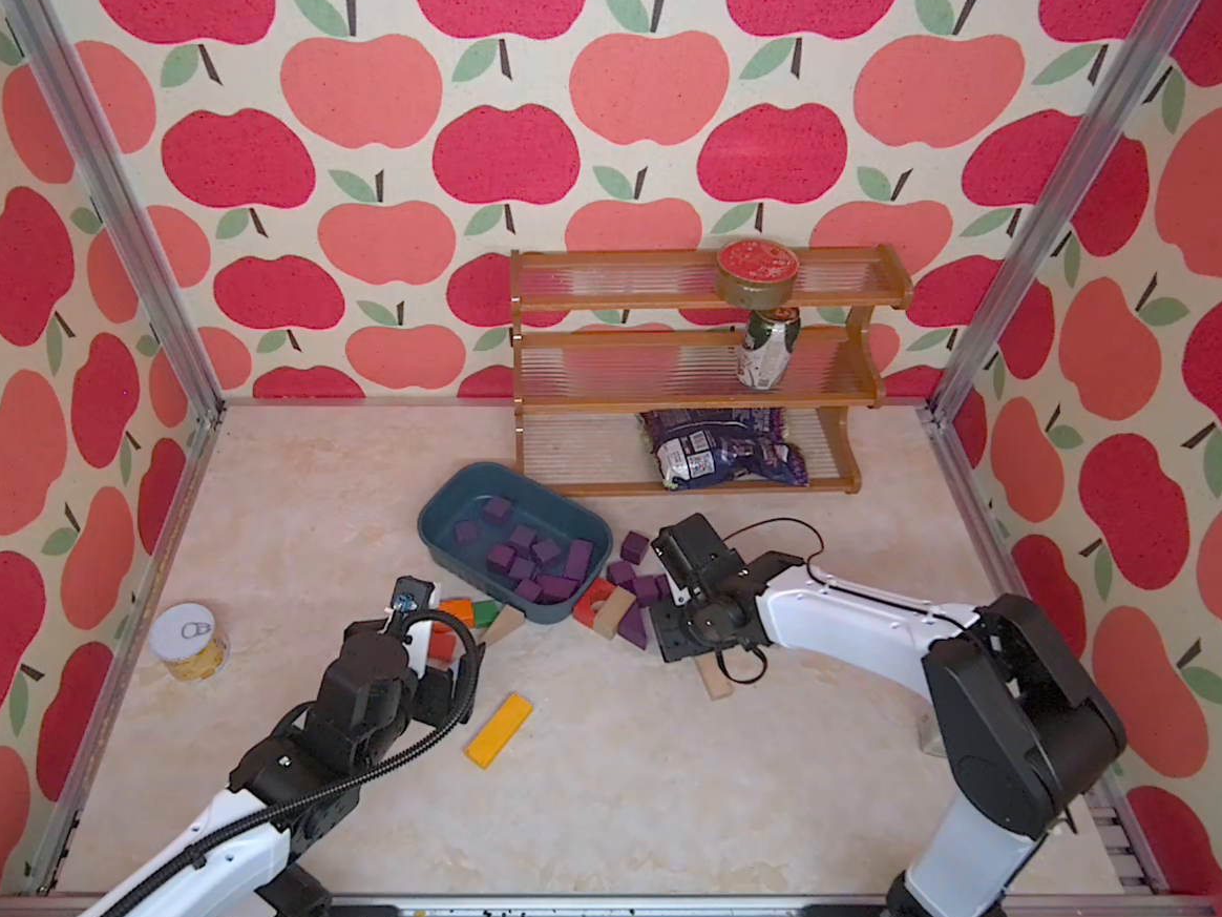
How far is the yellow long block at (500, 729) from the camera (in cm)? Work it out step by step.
Opposite edges: (470, 759), (530, 699)
Physical size ≈ 9.5 cm
Size in pixels = √((530 − 470)² + (759 − 699)²) = 85 px
Focal length ≈ 770 px
Distance = focal length × physical size / size in pixels = 770 × 9.5 / 85 = 86.1 cm
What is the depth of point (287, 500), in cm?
111.6
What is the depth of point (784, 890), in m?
0.794
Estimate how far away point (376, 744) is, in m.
0.651
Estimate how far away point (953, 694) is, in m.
0.483
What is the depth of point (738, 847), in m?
0.822
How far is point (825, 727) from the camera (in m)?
0.903
